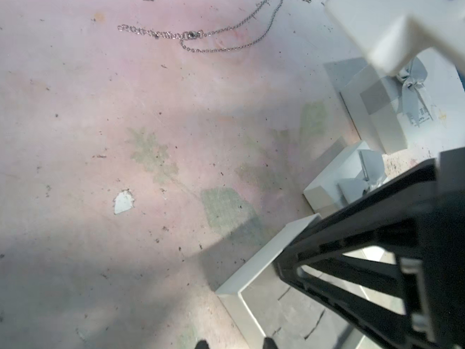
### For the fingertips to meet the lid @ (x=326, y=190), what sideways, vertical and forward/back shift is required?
0.063m to the right, 0.022m up, 0.091m forward

